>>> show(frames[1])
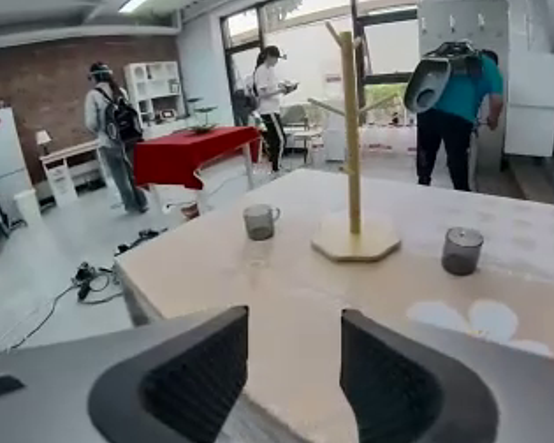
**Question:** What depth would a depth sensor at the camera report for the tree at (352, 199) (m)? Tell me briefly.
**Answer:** It's roughly 0.43 m from the lens.

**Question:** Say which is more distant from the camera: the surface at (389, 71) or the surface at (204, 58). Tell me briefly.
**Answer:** The more distant is the surface at (204, 58).

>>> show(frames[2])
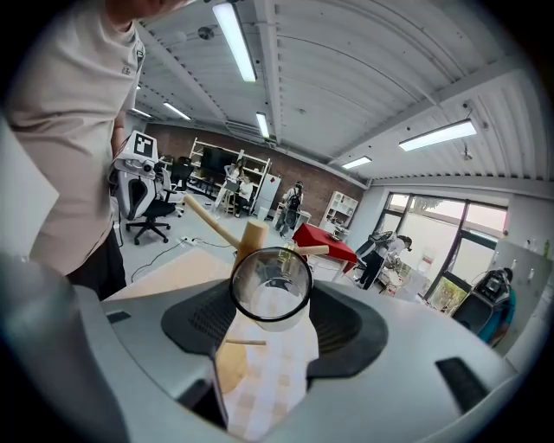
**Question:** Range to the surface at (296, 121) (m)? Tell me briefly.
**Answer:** The camera is 2.73 m from the surface at (296, 121).

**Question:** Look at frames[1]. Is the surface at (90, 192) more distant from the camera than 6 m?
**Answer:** No.

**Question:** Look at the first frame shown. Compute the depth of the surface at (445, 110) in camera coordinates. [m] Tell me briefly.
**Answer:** It's about 1.59 m away.

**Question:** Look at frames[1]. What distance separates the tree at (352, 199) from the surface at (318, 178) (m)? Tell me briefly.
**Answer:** It comes to 0.35 m.

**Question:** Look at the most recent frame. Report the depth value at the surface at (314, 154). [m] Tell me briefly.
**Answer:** It's 4.34 m away.

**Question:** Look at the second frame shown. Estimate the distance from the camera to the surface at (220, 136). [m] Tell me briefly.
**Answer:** Its depth is about 4.39 m.

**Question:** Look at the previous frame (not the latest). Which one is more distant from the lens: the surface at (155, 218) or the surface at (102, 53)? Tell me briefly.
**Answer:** The surface at (102, 53) is further.

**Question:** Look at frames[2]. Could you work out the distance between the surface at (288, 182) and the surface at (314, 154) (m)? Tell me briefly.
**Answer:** Approximately 1.41 m.

